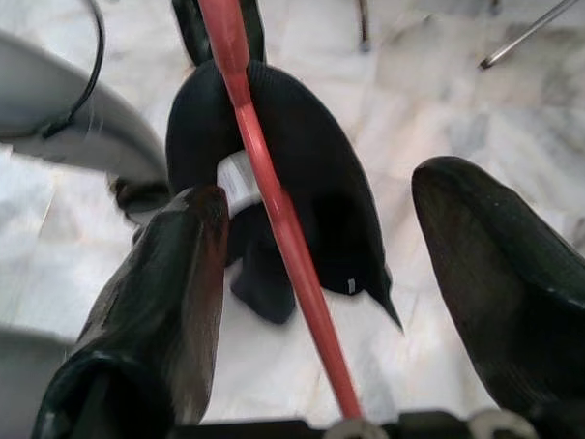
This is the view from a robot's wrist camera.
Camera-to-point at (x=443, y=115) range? The distance between the lens and the point at (x=443, y=115) is 915 mm.
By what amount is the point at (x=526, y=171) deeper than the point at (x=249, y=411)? The depth gap between the point at (x=249, y=411) and the farther point at (x=526, y=171) is 133 mm.
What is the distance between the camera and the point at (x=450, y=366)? Relative to the camera, the point at (x=450, y=366) sits at a depth of 736 mm.
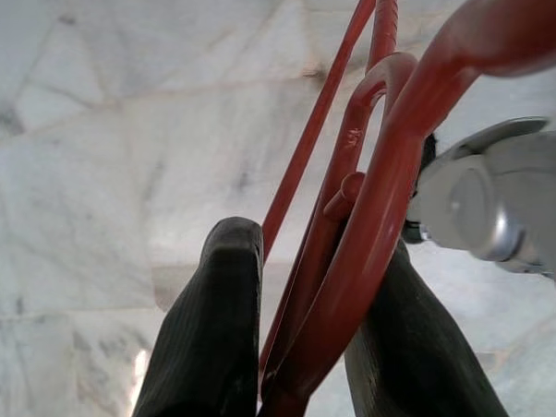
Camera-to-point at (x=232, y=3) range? The distance between the lens and the point at (x=232, y=3) is 598 mm.
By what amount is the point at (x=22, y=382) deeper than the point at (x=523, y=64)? The depth gap between the point at (x=523, y=64) and the farther point at (x=22, y=382) is 787 mm.
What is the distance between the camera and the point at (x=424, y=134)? Relative to the camera, the point at (x=424, y=134) sits at a depth of 80 mm.
